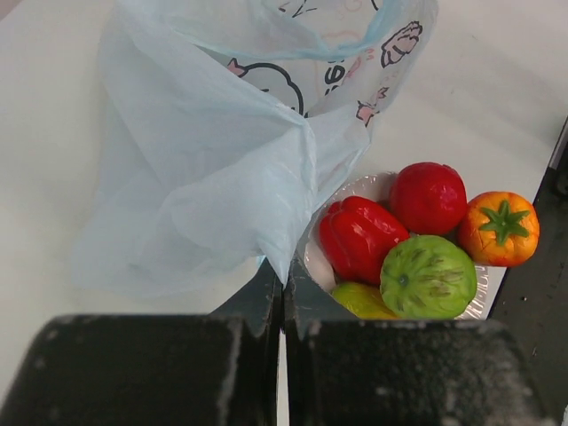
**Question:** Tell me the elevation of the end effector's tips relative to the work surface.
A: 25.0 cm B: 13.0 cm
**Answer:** A

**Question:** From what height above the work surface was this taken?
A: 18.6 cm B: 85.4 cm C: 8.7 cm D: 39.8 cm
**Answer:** D

